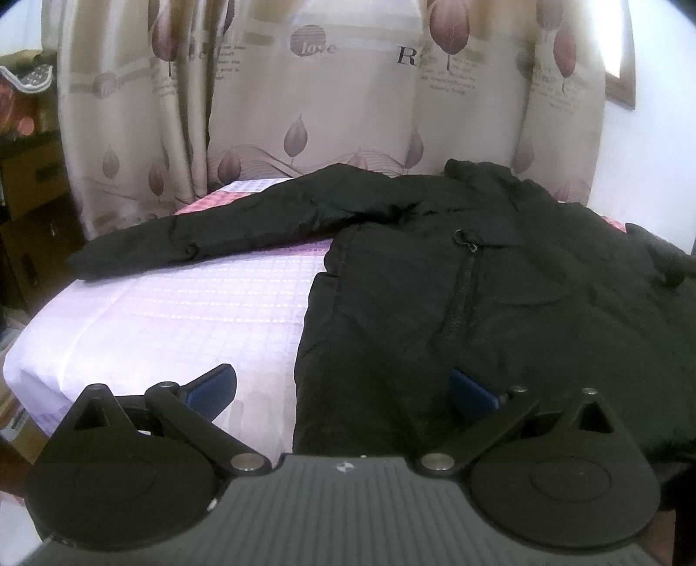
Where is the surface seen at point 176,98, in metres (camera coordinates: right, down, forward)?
(-0.351, -0.406, 0.524)

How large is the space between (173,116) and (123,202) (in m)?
0.323

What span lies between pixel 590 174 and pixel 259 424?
862 mm

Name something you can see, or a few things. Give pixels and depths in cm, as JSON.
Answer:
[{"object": "pale pink checked sheet", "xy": [182, 314], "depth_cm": 22.8}, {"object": "black jacket", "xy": [500, 304], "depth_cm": 21.4}]

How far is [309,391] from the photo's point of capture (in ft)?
0.469

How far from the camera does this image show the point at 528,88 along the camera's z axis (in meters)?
0.514

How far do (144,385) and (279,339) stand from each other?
95 millimetres

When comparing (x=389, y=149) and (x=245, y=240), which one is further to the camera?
(x=389, y=149)

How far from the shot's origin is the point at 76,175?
562 mm

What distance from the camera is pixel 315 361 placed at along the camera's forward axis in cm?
15.8

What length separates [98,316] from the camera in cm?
21.7

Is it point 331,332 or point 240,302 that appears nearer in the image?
point 331,332

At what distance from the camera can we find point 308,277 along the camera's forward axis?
29.0 cm

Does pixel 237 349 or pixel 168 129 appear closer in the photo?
pixel 237 349

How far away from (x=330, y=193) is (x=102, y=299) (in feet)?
0.885

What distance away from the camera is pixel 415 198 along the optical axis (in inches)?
16.10

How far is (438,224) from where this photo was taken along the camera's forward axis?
1.210 ft

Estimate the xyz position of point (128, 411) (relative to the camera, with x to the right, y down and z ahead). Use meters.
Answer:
(-0.065, 0.037, 0.078)
